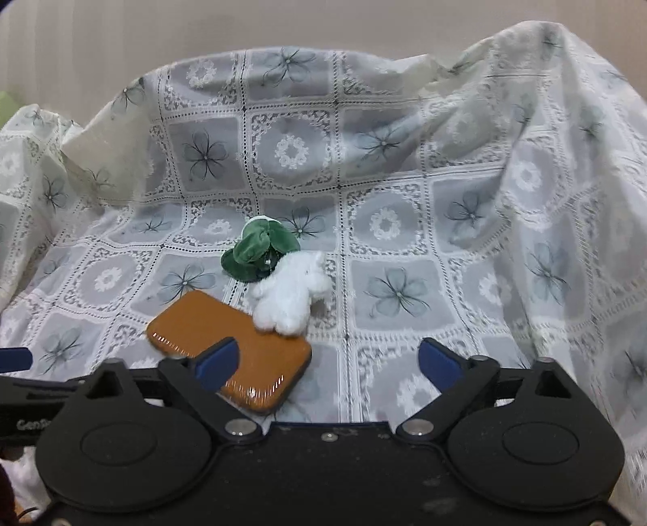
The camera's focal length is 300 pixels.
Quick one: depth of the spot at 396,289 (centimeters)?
33.4 cm
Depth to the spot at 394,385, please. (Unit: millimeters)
235 mm
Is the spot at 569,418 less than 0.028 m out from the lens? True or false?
false
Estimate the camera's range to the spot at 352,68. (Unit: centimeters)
32.2 cm
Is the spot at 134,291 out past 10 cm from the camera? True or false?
true
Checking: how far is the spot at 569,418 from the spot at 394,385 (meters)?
0.200 m
